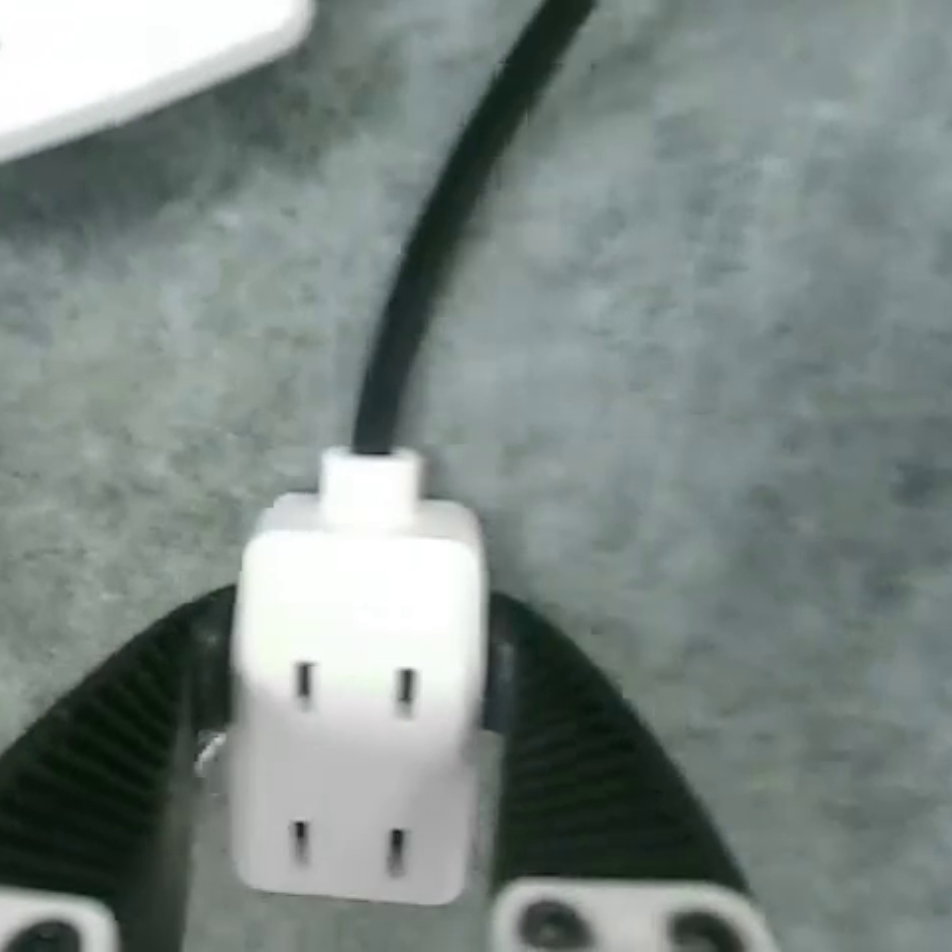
How far is the white plastic socket block @ (x=361, y=695) from the flat white plastic housing @ (x=0, y=78), in inches? Leave out the unit.
=> 2.9
From where this photo was taken, how far away is the white plastic socket block, in inches? Leave out the unit.
=> 4.2
In this picture, how far from the camera is the flat white plastic housing, in inches? Leave out the unit.
=> 3.0
How wide is the white plastic socket block where the fingers would close on it, in inches? Leave out the unit.
=> 1.2
